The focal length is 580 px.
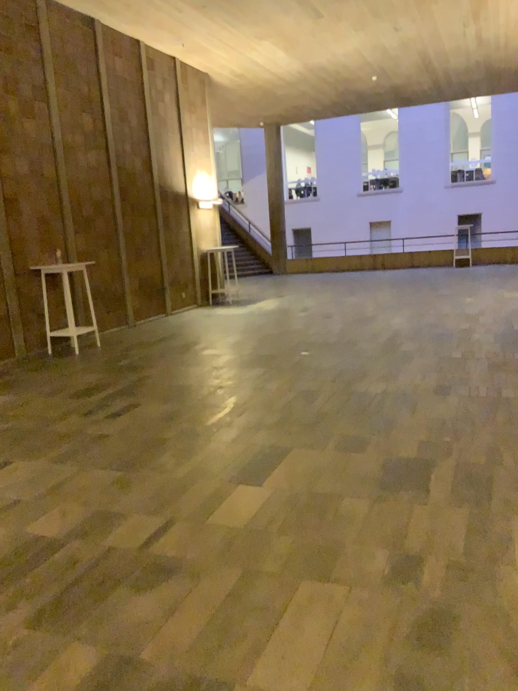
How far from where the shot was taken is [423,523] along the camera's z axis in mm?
2734

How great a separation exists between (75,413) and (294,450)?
214 centimetres

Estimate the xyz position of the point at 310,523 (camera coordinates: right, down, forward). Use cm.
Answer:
(25, 90, 280)

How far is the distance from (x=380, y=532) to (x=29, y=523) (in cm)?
180

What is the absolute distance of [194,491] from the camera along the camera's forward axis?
3.24 metres

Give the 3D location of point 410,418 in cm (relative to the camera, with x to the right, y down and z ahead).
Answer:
(110, 58, 416)

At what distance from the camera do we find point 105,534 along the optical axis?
2.84m

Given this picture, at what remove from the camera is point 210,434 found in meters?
4.13

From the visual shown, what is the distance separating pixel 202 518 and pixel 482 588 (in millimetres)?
1348

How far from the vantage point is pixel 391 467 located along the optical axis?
3381 millimetres

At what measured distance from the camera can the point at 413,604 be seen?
216cm

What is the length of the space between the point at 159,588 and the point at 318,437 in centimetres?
180

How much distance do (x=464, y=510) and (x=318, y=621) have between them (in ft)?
3.57

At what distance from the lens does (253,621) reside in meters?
2.13

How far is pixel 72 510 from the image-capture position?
123 inches

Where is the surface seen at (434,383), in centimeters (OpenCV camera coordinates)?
(149, 38, 489)

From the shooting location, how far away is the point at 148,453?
3.86 m
